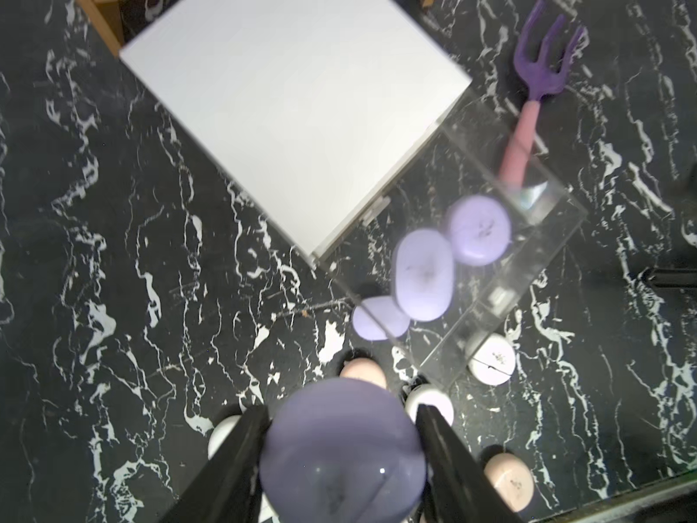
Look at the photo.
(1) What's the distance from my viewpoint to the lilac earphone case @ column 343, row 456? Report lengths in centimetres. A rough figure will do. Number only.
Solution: 8
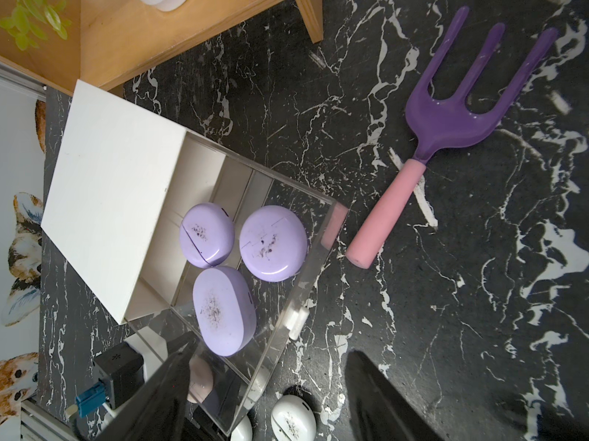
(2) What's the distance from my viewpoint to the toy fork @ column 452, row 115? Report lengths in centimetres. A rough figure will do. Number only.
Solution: 23
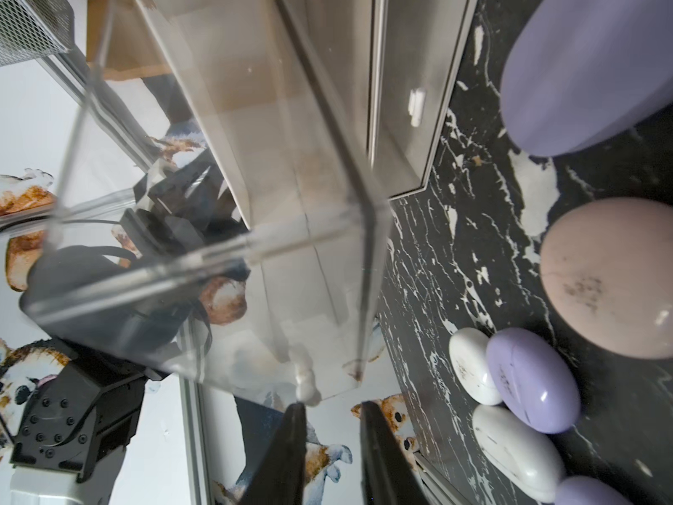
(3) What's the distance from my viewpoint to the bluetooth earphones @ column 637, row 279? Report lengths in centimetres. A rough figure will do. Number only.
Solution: 8
